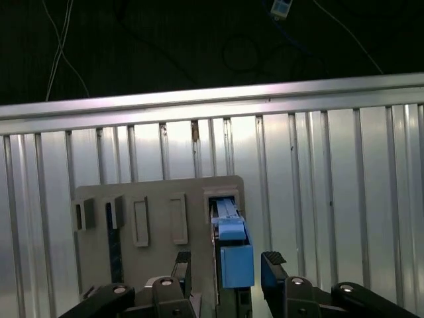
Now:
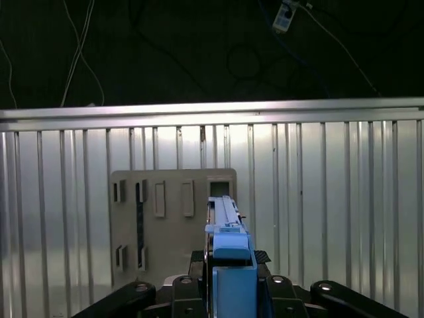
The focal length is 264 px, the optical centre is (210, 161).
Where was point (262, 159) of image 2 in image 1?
[276, 162]
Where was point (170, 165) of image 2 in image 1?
[154, 176]
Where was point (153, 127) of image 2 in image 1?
[128, 126]
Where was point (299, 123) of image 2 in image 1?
[325, 111]
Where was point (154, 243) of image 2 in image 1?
[136, 282]
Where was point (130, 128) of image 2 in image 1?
[97, 128]
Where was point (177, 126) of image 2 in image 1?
[161, 123]
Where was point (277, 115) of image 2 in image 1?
[295, 102]
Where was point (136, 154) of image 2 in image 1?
[108, 163]
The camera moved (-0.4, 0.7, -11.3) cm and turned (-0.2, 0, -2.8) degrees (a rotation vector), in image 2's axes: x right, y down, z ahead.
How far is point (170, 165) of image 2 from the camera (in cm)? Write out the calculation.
Match in image 1: (154, 176)
Lens distortion: small
Without the rotation = (154, 176) rotated by (0.2, 0, 2.8) degrees = (153, 172)
Disparity in x = 153 − 170 = -17 px
Pixels from centre = 153 − 210 = -57 px
Depth = (focal length × move right − pixels from centre × move ahead) / disparity = (264 × (-0.4) − (-57) × (-11.3)) / (-17) = (-105.6 − 644.1) / (-17) = -749.7 / (-17) = 44.1 cm
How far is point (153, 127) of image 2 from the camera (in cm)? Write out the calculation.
Match in image 1: (128, 126)
Lens distortion: small
Without the rotation = (128, 126) rotated by (0.2, 0, 2.8) degrees = (130, 121)
Disparity in x = 130 − 153 = -23 px
Pixels from centre = 130 − 210 = -80 px
Depth = (focal length × move right − pixels from centre × move ahead) / disparity = (264 × (-0.4) − (-80) × (-11.3)) / (-23) = (-105.6 − 904) / (-23) = -1009.6 / (-23) = 43.9 cm
